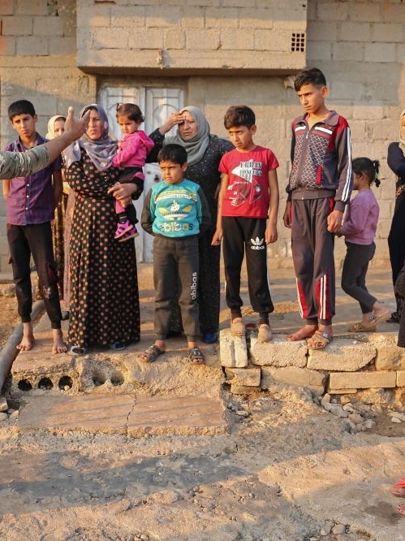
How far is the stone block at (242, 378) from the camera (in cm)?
450.8
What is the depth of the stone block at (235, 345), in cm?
452.0
